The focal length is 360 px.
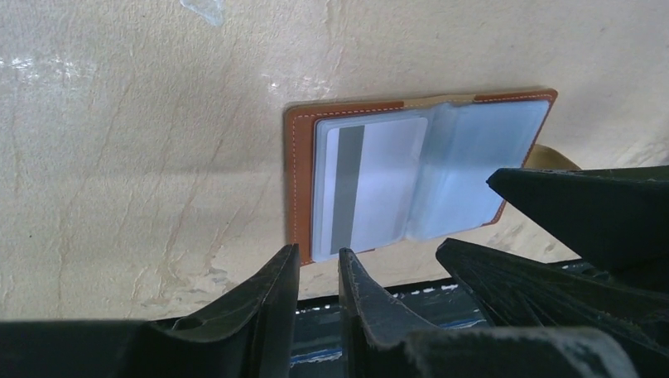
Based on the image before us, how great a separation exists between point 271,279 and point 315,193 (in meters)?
0.09

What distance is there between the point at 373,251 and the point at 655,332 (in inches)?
6.22

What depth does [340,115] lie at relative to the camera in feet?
0.54

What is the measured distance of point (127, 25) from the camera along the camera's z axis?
0.398ft

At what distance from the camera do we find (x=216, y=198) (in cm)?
17.5

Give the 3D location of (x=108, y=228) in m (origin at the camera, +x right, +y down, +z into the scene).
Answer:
(-0.105, 0.018, 0.164)

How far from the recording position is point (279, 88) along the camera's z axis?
0.501 feet

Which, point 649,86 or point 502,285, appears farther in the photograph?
point 649,86

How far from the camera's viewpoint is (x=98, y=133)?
0.453 feet

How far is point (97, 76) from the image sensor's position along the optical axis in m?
0.13

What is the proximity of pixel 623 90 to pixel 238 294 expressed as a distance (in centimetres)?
27.6

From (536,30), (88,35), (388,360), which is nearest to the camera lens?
(388,360)

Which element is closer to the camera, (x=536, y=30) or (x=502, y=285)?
(x=502, y=285)

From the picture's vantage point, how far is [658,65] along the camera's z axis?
0.23m

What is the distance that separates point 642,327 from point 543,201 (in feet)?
0.28

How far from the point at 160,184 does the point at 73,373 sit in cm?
14.3

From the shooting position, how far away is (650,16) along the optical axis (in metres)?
0.20

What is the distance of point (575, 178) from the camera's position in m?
0.16

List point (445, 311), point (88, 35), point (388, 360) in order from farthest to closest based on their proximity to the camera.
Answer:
point (445, 311)
point (88, 35)
point (388, 360)

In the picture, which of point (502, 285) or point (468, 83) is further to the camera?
point (468, 83)

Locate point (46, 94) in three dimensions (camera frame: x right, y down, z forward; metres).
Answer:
(-0.101, -0.033, 0.125)

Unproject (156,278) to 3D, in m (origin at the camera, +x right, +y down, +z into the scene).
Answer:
(-0.096, 0.049, 0.192)

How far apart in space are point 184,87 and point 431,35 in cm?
11.0
